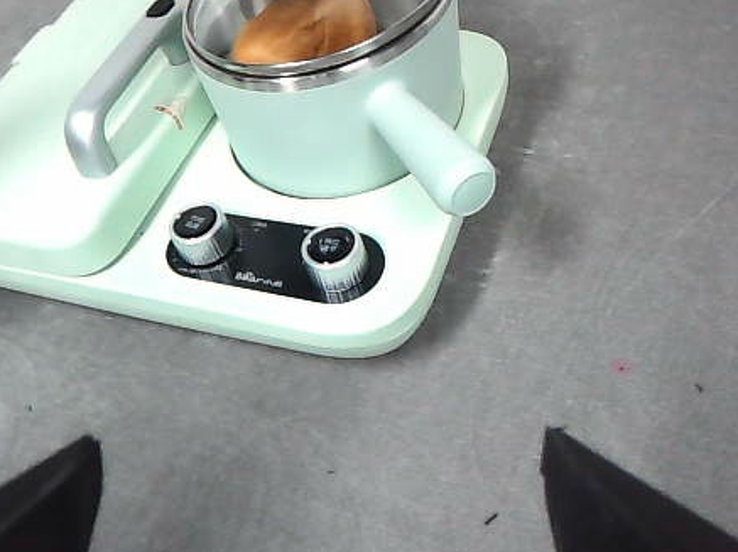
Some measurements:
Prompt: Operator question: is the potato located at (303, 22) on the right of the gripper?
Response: No

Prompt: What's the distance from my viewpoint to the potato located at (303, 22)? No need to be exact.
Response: About 428 millimetres

